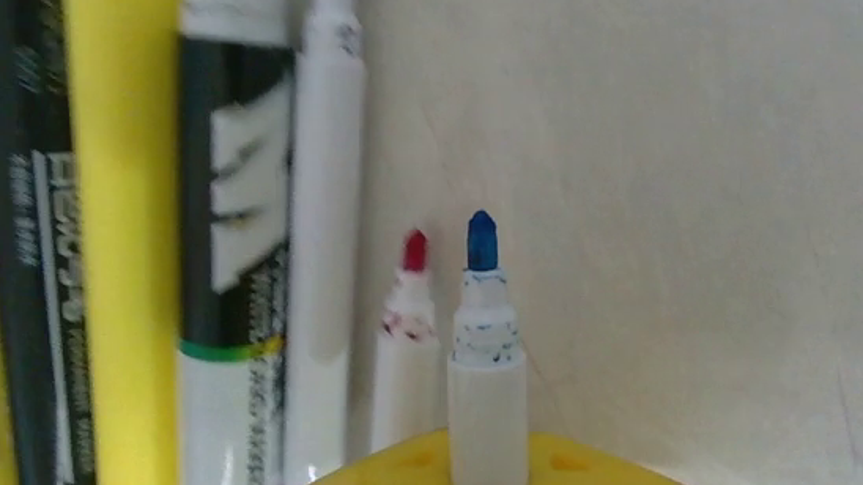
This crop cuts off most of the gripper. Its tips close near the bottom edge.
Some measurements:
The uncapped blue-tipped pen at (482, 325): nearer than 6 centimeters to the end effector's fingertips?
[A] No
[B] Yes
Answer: [B] Yes
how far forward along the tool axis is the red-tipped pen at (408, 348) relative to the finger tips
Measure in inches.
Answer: 0.3 inches
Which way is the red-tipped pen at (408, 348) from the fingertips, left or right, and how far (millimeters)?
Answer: 13 millimeters left
